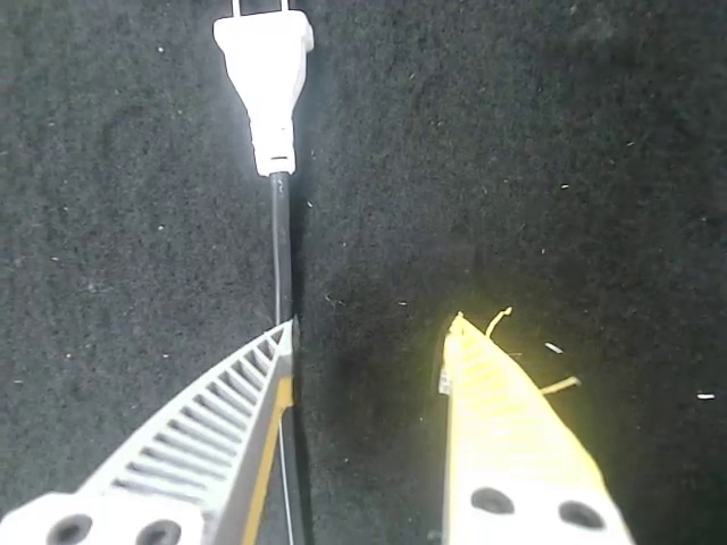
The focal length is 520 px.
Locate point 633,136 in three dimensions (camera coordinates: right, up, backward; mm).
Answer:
(74, 34, -136)

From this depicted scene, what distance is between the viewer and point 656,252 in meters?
0.133

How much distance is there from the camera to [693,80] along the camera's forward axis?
136 millimetres

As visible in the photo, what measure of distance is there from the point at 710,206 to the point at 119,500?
147 millimetres

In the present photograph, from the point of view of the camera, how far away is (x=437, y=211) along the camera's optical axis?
139 mm

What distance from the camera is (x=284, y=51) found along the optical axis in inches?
5.22

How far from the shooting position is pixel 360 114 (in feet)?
0.460

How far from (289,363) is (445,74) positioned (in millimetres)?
87

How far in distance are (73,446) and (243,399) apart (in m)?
0.077

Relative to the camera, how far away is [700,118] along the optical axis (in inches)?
5.31

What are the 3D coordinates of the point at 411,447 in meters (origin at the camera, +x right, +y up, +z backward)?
(0.016, -0.048, -0.136)

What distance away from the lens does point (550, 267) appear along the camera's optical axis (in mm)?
136

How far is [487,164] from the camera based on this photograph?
13.9 centimetres

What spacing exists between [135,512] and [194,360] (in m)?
0.075

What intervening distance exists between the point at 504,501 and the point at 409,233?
7.6 cm

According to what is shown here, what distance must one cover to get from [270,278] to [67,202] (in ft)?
0.201

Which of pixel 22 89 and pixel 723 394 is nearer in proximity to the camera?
pixel 723 394

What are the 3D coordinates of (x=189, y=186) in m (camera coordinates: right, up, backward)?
(-0.044, 0.022, -0.142)

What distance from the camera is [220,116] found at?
143 millimetres
